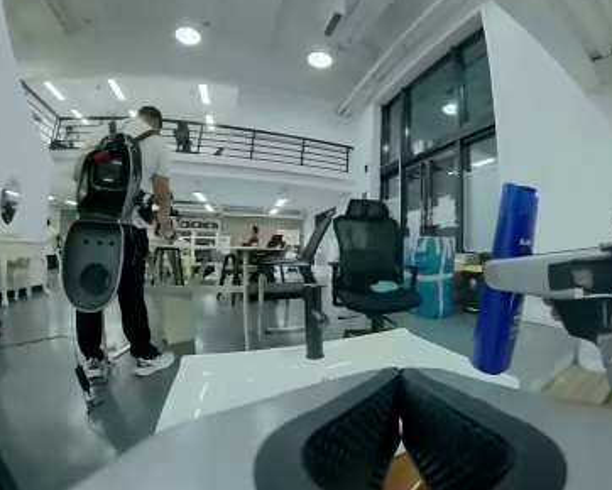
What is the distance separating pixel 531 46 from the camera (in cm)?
172.4

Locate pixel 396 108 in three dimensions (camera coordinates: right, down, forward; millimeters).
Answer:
(1892, -3164, 5169)

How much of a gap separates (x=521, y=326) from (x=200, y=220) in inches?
258.52

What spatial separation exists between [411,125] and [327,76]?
2.618m

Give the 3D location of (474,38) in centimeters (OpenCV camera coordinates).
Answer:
(251.8, -360.8, 293.7)

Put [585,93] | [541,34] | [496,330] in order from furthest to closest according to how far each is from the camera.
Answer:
[585,93] > [541,34] > [496,330]

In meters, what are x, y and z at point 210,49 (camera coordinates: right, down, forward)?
(-2.419, -4.260, 5.116)

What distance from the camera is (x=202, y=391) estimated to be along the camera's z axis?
449 mm

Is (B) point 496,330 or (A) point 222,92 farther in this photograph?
(A) point 222,92

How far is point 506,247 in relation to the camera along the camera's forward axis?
174 mm

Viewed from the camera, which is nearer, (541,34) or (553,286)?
(553,286)

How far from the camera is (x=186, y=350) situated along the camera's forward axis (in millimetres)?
1831

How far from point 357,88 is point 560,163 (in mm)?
4842

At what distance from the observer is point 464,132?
3145 millimetres

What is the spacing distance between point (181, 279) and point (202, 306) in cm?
163.2

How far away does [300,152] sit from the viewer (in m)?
6.305

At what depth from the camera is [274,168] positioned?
5.949m

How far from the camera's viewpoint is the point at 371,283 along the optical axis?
1.793 m

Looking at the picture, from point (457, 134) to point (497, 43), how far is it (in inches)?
58.52

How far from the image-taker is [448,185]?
3.580 meters

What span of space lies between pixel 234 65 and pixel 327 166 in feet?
10.994

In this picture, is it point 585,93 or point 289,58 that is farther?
point 289,58

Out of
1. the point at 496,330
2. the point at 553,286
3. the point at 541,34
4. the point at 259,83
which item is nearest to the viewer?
the point at 553,286
